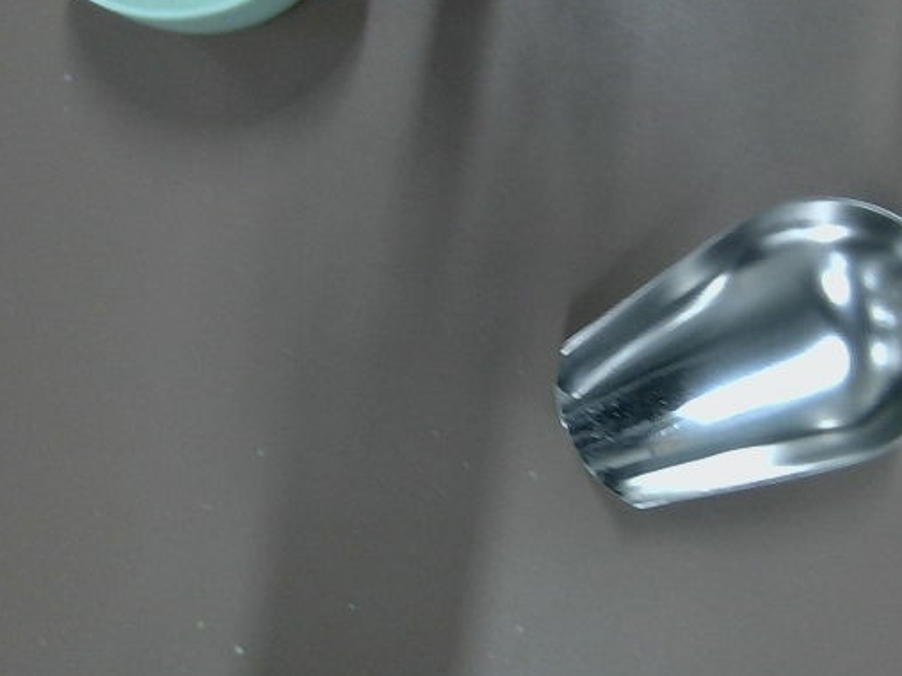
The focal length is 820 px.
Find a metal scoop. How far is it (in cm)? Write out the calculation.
Location: (797, 346)
Opposite edges: (788, 205), (843, 465)
Apparent size = sqrt((843 - 788)**2 + (465 - 205)**2) = 266 px
Physical size ~ 9.8 cm
Distance = focal length * physical size / apparent size = 820 * 9.8 / 266 = 30.2 cm
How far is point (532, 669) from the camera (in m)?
0.336
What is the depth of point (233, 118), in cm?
35.5
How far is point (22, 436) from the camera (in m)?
0.355
